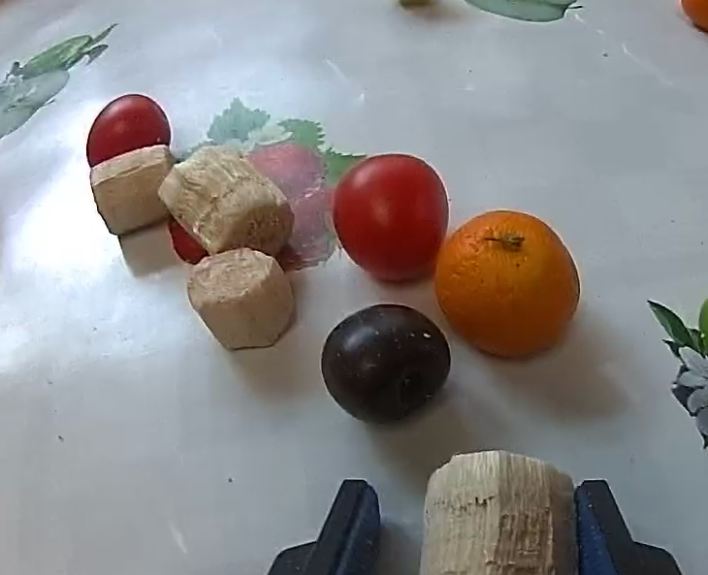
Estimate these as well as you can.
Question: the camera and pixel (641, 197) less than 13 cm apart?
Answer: No.

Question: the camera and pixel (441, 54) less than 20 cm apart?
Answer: No.

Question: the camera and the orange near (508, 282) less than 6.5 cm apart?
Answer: No.

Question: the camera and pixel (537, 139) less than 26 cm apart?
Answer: Yes.

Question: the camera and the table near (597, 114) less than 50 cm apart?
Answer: Yes.

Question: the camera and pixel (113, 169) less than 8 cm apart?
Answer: No.

